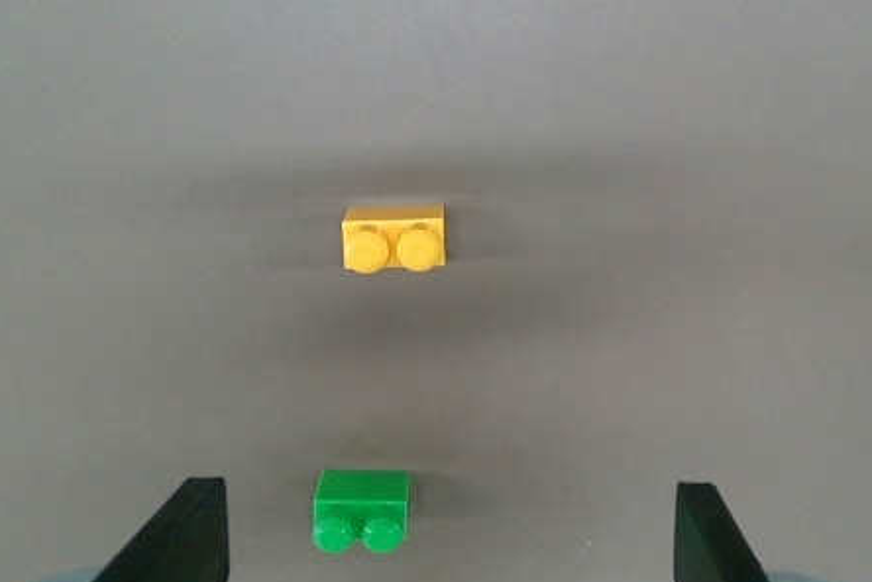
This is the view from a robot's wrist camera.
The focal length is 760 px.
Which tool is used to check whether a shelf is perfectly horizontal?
A spirit level
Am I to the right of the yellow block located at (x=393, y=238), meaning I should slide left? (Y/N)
Y
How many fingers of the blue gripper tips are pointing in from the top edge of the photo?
None are at the top; the gripper's tips are dark and come in at the bottom corners.
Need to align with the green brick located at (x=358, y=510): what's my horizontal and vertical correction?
Left: 8.7 centimetres, then down: 16.8 centimetres
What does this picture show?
Two toy building bricks, one yellow and one green, rest on a plain grey surface, with the dark tips of a gripper at the bottom corners.
